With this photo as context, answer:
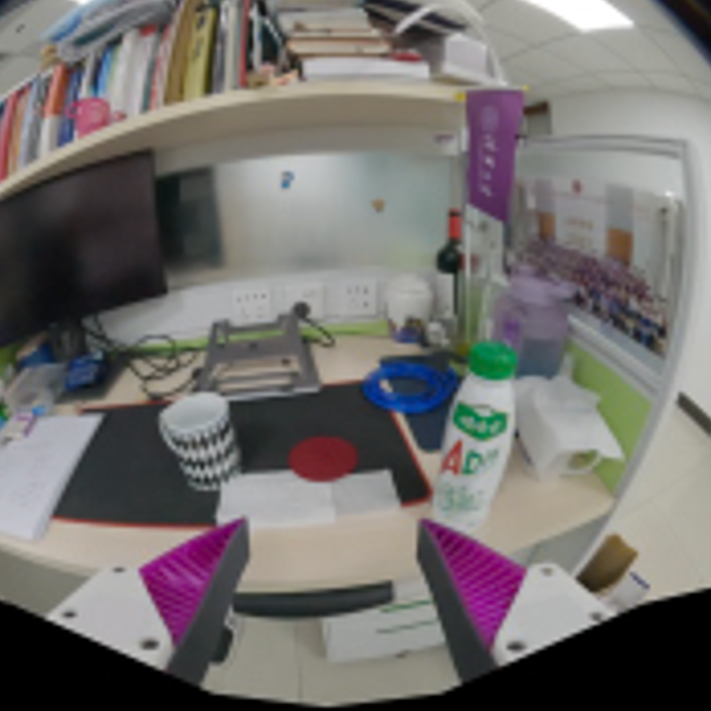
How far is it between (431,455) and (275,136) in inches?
26.76

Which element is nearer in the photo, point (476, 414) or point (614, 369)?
point (476, 414)

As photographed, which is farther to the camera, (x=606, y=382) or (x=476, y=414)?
(x=606, y=382)

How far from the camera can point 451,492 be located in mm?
314

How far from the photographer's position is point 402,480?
1.365 ft

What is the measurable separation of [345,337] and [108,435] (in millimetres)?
537

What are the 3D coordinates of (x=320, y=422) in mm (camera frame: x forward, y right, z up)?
(526, -51, -100)

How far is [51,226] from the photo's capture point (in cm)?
47.8

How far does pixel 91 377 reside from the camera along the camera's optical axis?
1.980 feet

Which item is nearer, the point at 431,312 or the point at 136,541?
the point at 136,541

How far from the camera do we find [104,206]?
535mm

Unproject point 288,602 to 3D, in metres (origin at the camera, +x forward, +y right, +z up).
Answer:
(0.298, -0.066, -0.253)

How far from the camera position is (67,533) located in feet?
0.966

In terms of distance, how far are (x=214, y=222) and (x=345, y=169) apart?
307mm

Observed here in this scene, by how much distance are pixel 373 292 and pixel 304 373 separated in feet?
0.914

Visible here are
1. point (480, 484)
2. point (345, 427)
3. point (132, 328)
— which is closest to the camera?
point (480, 484)

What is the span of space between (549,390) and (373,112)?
1.772 ft

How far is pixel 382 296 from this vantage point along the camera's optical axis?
0.813 m

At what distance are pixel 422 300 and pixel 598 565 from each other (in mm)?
1025

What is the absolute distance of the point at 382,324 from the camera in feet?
2.713

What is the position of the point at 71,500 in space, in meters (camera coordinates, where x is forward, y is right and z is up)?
(0.342, -0.390, -0.194)

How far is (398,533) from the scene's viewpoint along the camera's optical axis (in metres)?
0.345

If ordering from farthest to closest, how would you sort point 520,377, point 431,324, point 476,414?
1. point 431,324
2. point 520,377
3. point 476,414
